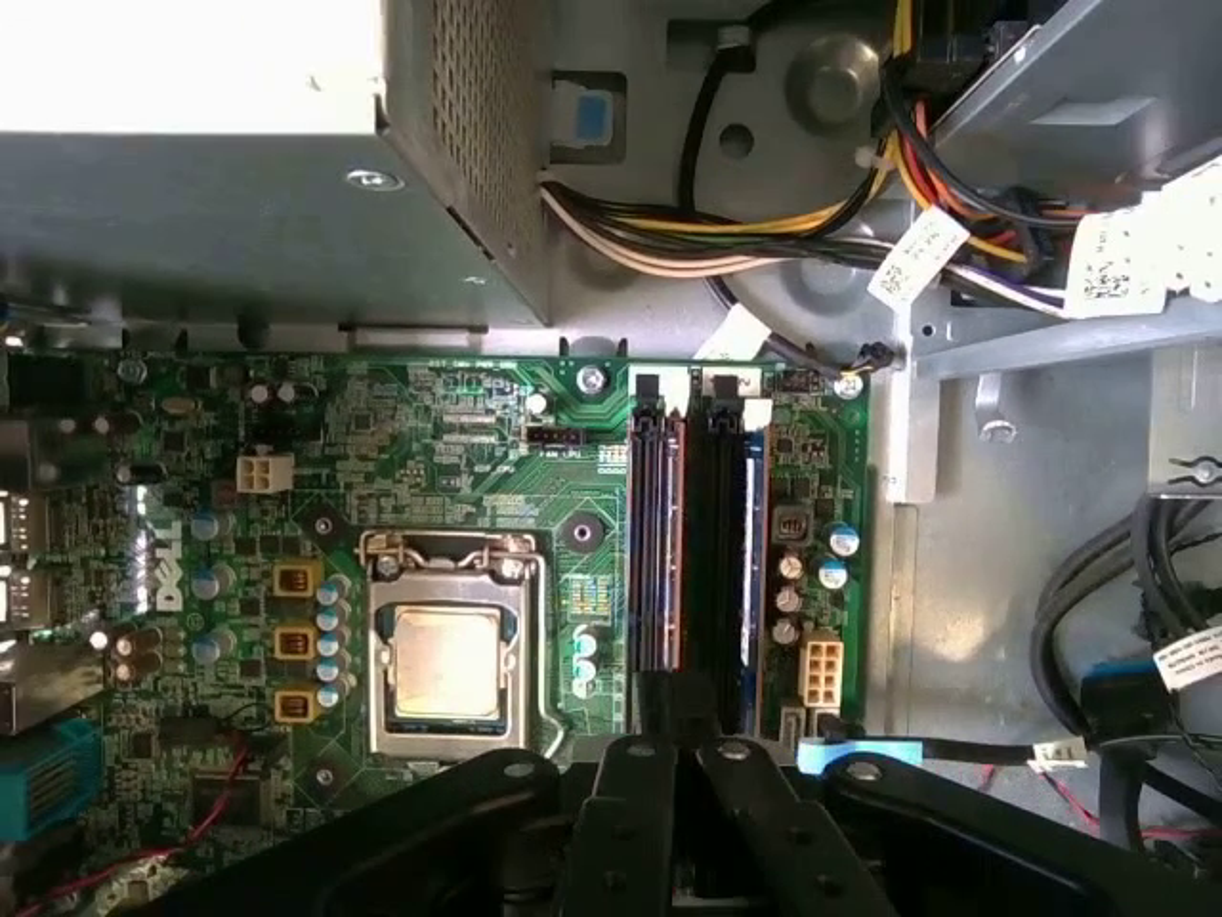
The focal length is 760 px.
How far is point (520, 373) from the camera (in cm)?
21.4
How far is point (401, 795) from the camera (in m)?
0.098
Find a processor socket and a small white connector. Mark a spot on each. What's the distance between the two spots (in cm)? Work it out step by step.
Processor socket: pixel (455, 597), depth ≈ 21.3 cm
Small white connector: pixel (260, 472), depth ≈ 20.6 cm
Offset across the image ≈ 6.3 cm
Depth offset = 21.3 − 20.6 = 0.7 cm
Distance = √(offset across the image² + depth offset²) = √(6.3² + 0.7²) = 6.3 cm
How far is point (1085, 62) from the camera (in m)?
0.130
